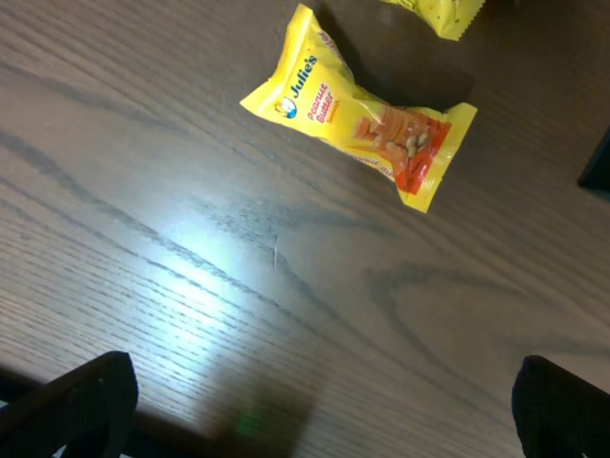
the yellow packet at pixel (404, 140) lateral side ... right
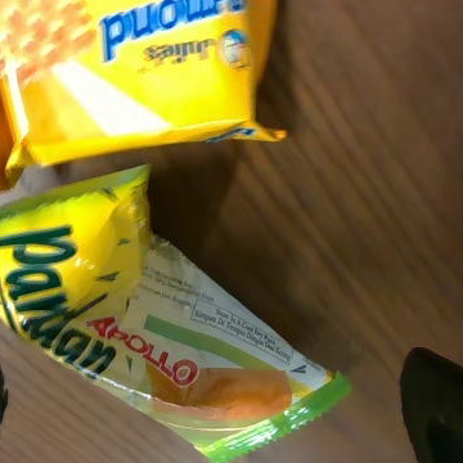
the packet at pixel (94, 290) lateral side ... left
